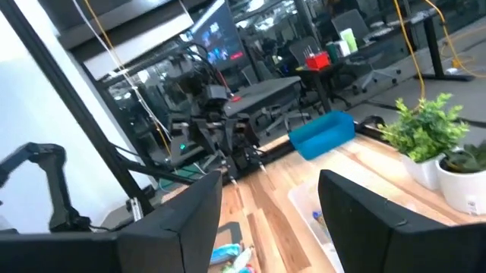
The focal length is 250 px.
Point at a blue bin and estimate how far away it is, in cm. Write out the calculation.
Pixel: (328, 132)
Edges: (295, 149), (352, 119)
Apparent size = sqrt((352 - 295)^2 + (149 - 119)^2) = 64 px
Real size ≈ 19.2 cm
Distance from the camera = focal length * real size / apparent size = 250 * 19.2 / 64 = 75.0 cm
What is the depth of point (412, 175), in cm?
48.1
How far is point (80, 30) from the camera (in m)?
3.085
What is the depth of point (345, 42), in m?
2.453
